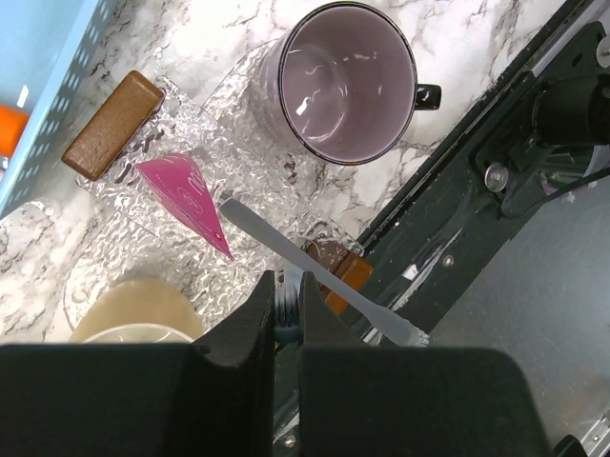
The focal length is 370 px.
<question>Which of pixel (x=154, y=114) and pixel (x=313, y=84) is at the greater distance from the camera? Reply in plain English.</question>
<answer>Pixel (x=313, y=84) is further away.</answer>
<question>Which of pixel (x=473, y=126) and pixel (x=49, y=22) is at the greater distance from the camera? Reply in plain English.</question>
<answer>Pixel (x=473, y=126) is further away.</answer>
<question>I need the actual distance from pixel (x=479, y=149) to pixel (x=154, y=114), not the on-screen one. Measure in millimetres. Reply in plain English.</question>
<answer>~298 millimeters</answer>
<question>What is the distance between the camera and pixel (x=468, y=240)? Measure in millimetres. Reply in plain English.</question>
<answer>Close to 387 millimeters.</answer>
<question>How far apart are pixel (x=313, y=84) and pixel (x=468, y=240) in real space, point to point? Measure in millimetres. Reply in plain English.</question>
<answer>Close to 227 millimeters.</answer>
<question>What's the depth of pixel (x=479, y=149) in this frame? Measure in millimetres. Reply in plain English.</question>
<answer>Looks like 362 millimeters.</answer>
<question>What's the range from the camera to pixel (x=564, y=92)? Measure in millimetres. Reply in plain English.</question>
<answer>Roughly 339 millimeters.</answer>
